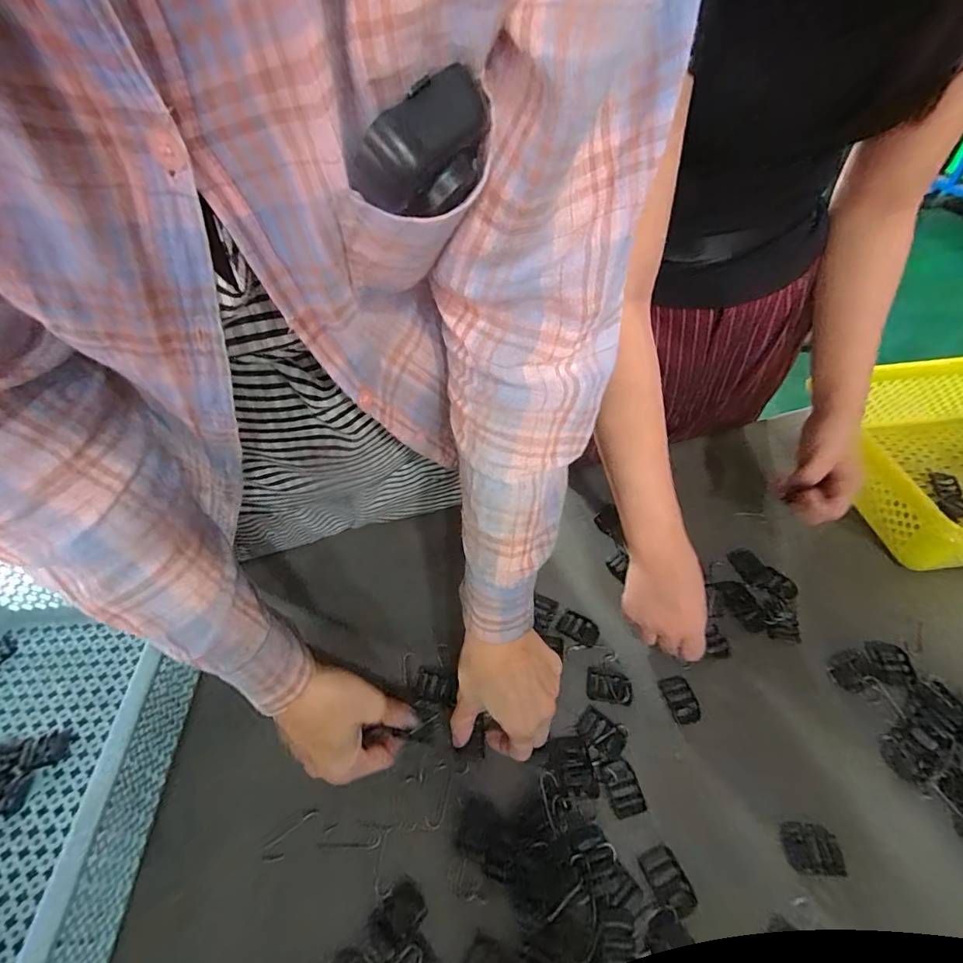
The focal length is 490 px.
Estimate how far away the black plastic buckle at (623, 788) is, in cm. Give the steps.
Endpoints: (611, 761), (632, 816)
True size ≈ 4.8 cm
Size in the image = √((632 − 611)² + (816 − 761)²) = 59 px
Depth = focal length × true size ÷ size in the image = 490 × 4.8 ÷ 59 = 39.9 cm
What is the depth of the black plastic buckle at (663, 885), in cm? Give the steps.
Endpoints: (649, 848), (686, 917)
True size ≈ 5.7 cm
Size in the image = √((686 − 649)² + (917 − 848)²) = 78 px
Depth = focal length × true size ÷ size in the image = 490 × 5.7 ÷ 78 = 35.8 cm
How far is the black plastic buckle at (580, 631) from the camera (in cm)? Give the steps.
Endpoints: (559, 617), (598, 641)
True size ≈ 4.5 cm
Size in the image = √((598 − 559)² + (641 − 617)²) = 46 px
Depth = focal length × true size ÷ size in the image = 490 × 4.5 ÷ 46 = 47.9 cm
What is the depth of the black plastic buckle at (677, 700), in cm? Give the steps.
Endpoints: (669, 677), (693, 724)
True size ≈ 4.7 cm
Size in the image = √((693 − 669)² + (724 − 677)²) = 53 px
Depth = focal length × true size ÷ size in the image = 490 × 4.7 ÷ 53 = 43.5 cm
